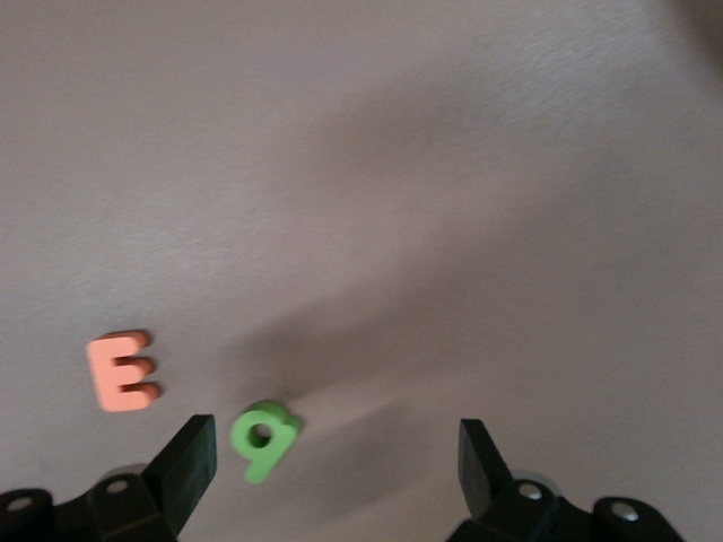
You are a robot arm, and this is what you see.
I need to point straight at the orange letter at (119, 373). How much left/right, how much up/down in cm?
left by 8.9, up by 2.2
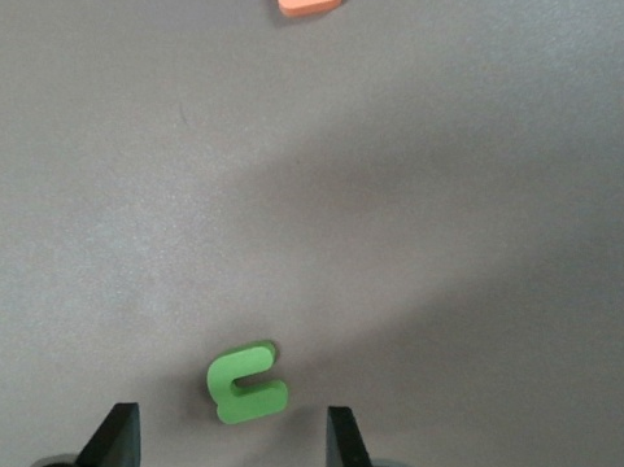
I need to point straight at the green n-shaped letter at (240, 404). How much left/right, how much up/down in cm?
right by 0.3, up by 1.2
